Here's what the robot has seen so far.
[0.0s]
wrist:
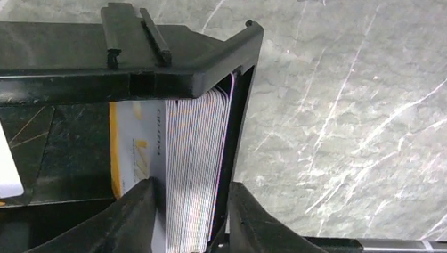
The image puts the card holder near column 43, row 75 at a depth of 97 mm.
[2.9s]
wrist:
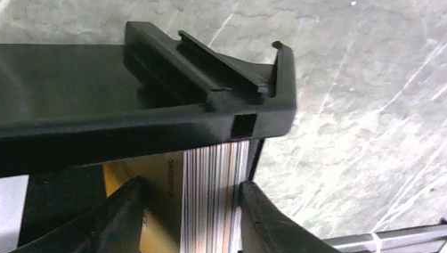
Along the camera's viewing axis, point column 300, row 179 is 266 mm out.
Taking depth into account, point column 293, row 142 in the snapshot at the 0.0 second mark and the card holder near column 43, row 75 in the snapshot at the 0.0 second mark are 172 mm apart.
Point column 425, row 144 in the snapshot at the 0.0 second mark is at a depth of 282 mm.
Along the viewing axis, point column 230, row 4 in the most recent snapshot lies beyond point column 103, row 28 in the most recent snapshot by 24 mm.
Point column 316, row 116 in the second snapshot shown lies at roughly 240 mm from the camera.
